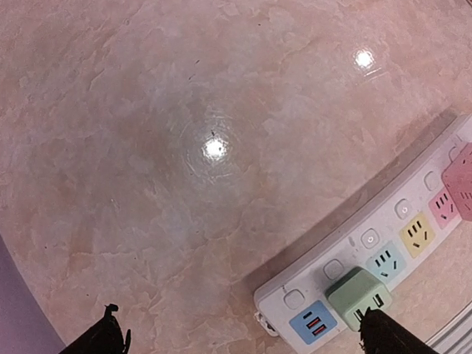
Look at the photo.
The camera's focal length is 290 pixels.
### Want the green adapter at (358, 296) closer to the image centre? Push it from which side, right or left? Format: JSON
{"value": "right"}

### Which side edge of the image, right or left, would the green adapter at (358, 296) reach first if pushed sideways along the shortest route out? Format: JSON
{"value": "right"}

